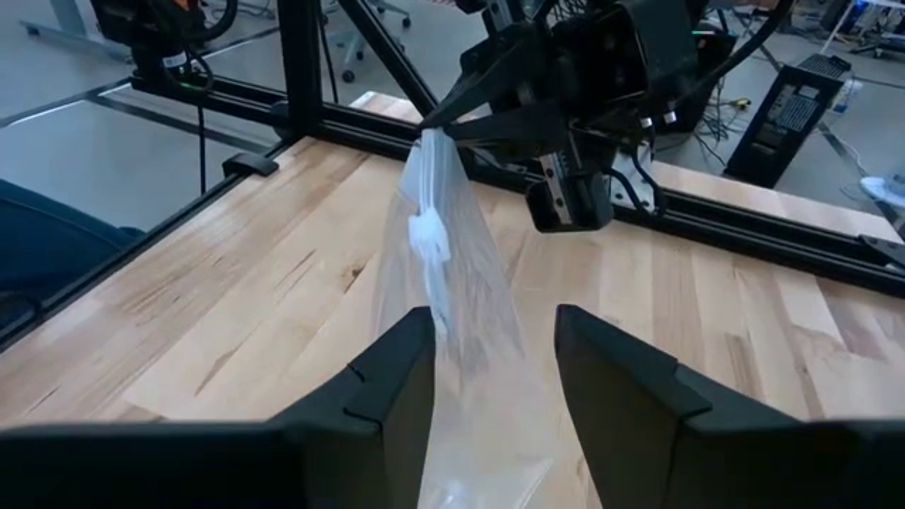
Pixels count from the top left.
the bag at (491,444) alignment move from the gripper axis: 0.017 m right; 0.171 m down
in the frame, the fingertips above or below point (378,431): above
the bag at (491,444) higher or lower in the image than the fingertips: lower
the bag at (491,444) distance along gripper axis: 0.145 m
